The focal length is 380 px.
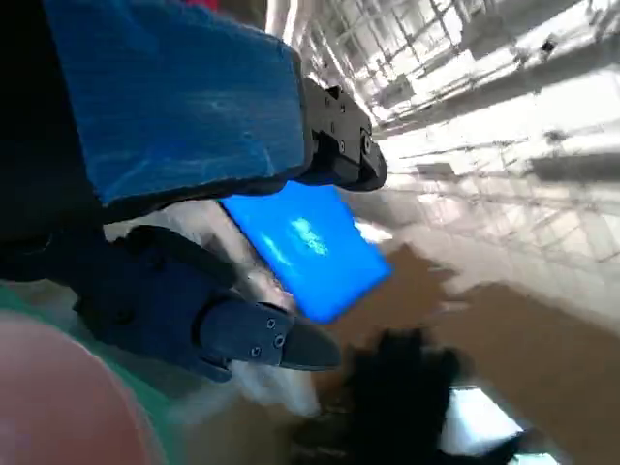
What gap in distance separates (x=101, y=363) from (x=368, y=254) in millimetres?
1032

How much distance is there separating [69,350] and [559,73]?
2.93 metres

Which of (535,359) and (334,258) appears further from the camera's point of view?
(535,359)

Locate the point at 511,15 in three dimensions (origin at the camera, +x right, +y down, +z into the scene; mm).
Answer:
(1317, -1425, 2436)

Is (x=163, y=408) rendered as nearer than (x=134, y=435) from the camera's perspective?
No

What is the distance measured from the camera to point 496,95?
2.89m

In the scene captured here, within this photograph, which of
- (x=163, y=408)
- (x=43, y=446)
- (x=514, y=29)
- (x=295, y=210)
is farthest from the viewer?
(x=514, y=29)

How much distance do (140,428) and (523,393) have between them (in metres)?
2.62

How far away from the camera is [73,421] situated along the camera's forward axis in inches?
12.00

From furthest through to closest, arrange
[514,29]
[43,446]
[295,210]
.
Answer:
[514,29], [295,210], [43,446]

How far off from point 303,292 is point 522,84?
2409mm

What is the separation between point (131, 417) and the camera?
317 millimetres

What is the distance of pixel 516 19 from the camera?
242.9 cm

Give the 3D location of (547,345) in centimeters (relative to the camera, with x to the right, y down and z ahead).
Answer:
(160.8, 74.3, 253.1)

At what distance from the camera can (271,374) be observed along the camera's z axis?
3.708ft

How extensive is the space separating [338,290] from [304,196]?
32.7 cm

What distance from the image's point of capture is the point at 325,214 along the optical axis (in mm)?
1224

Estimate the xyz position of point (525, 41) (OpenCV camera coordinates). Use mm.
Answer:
(1411, -1261, 2446)

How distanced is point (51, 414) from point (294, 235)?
36.78 inches

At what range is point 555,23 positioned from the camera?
222.3 cm

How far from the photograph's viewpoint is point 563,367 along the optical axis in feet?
7.68

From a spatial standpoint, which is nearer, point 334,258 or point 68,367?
point 68,367

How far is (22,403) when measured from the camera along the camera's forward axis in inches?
11.16
